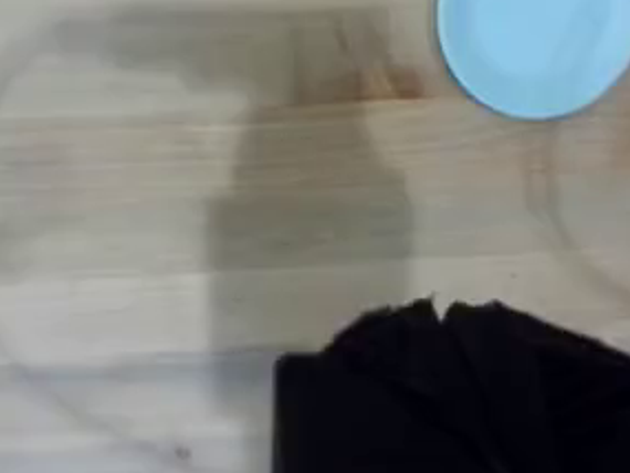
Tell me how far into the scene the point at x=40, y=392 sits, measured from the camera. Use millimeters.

I'd say 454 mm.

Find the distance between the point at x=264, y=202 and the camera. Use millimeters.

Somewhere near 454 mm.

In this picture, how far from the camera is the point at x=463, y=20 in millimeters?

Roughly 449 mm from the viewpoint.

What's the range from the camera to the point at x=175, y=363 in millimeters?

462 mm.

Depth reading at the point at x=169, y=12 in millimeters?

I'd estimate 432 mm.

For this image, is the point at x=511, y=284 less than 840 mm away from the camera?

Yes.

